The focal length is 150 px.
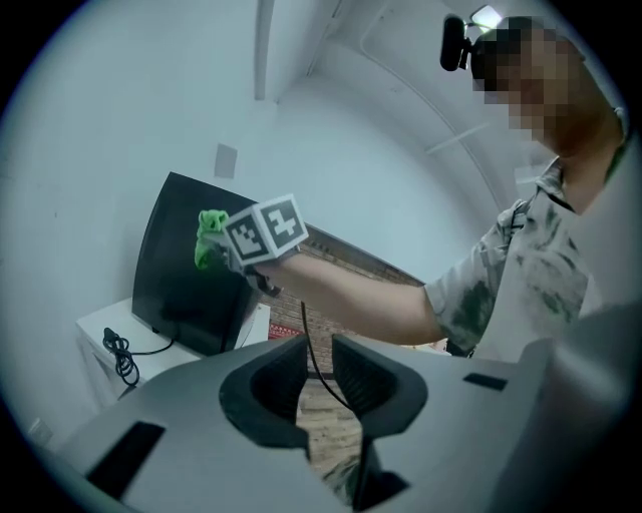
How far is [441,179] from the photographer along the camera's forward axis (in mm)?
1680

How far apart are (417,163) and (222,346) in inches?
93.69

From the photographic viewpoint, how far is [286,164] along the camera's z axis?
41.59 inches

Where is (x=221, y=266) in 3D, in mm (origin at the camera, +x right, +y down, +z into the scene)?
(-258, 18, 349)

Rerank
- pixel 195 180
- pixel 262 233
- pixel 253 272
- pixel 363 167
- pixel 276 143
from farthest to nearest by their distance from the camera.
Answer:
1. pixel 363 167
2. pixel 276 143
3. pixel 195 180
4. pixel 253 272
5. pixel 262 233

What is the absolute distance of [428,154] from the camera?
5.185ft

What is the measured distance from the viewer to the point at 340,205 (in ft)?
4.00

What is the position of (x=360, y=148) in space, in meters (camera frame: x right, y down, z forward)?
(0.379, -1.071, 1.253)

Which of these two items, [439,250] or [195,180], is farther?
[439,250]

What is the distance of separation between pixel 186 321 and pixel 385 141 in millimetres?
2105

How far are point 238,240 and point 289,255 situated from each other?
71 millimetres

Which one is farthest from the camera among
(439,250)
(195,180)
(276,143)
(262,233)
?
(439,250)

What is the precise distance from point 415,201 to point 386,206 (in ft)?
1.58

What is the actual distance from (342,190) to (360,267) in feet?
2.45

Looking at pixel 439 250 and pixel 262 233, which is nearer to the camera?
pixel 262 233

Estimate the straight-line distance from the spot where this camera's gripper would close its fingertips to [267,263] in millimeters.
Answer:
136

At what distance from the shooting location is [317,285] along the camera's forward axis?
0.690 ft

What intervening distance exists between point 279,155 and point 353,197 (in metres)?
0.71

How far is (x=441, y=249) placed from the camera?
67.73 inches

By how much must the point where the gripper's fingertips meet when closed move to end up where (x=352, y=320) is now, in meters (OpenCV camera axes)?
(0.040, 0.041, 0.111)

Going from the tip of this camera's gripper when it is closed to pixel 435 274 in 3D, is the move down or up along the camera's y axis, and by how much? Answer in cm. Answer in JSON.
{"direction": "down", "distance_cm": 14.6}

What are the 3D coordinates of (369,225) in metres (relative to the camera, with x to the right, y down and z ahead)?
(0.438, -0.301, 1.324)

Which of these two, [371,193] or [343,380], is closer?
[343,380]

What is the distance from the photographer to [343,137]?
1.19m

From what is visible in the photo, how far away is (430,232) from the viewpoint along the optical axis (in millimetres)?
1619

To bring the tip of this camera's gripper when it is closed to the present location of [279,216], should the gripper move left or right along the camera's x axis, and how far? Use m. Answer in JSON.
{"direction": "left", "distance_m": 0.058}

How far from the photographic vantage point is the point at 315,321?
1.39 meters
